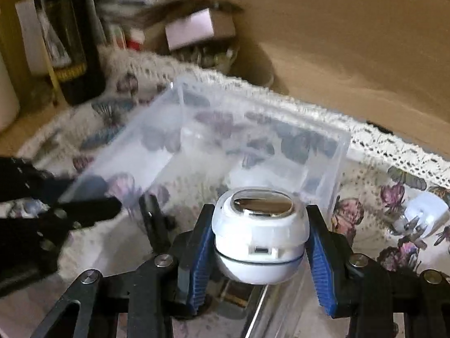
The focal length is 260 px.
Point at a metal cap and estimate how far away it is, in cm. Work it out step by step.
Pixel: (264, 205)
Edge pixels: (231, 201), (294, 205)
Size in the image = √((294 − 231)² + (205 − 201)²) = 63 px
True size ≈ 2.8 cm
Distance from the camera = focal length × true size / size in the image = 260 × 2.8 / 63 = 11.6 cm
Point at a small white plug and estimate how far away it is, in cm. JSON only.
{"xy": [425, 212], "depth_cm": 20.4}
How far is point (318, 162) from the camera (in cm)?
27.1
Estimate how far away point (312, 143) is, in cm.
28.6
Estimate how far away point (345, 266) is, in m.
0.08
